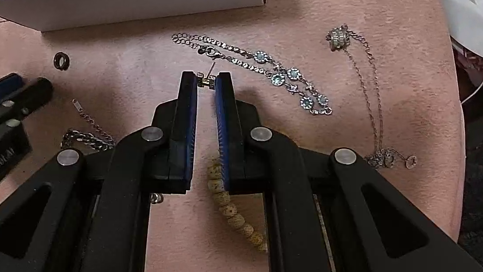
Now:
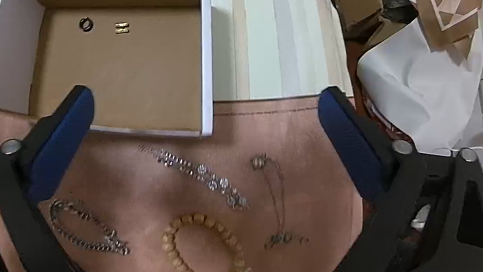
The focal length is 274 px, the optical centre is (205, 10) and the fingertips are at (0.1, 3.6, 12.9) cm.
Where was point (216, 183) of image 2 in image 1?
[282, 77]
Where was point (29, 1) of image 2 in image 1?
out of view
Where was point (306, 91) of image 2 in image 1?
out of view
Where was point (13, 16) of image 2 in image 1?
out of view
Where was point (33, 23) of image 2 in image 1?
out of view
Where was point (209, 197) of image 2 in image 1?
[276, 99]
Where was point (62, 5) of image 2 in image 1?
out of view
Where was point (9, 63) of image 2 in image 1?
out of view
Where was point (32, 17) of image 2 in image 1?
out of view
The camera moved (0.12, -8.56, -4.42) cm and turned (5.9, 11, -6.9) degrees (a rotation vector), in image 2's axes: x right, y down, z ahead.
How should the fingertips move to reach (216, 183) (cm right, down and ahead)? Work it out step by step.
In image 1: (282, 77)
Lens distortion: too large to triangulate
Estimated depth ~ 19.1 cm
Right of the camera ~ 0.9 cm
Down from the camera ~ 14.1 cm
From the fingertips = (right, down, depth) - fingertips = (0.9, 14.1, 19.1) - (0.1, 3.6, 12.9) = (0.8, 10.5, 6.2) cm
Between the fingers? no
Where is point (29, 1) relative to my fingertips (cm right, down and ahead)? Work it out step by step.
In image 1: out of view, so can't triangulate
Estimated depth ~ 22.7 cm
Right of the camera ~ -17.2 cm
Down from the camera ~ -0.9 cm
From the fingertips = (right, down, depth) - fingertips = (-17.2, -0.9, 22.7) - (0.1, 3.6, 12.9) = (-17.3, -4.5, 9.8) cm
Between the fingers? no
